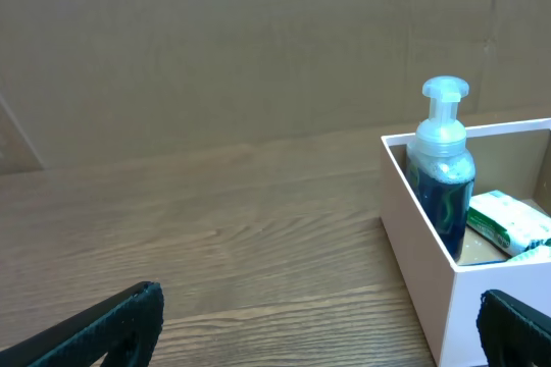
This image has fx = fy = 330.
**what sideways move puts the gripper in line with the bottle? [centimetres] Count left as positive.**
-10.1

**Robot, how far forward along the tool axis is the bottle from your fingertips? [centimetres]**
19.0

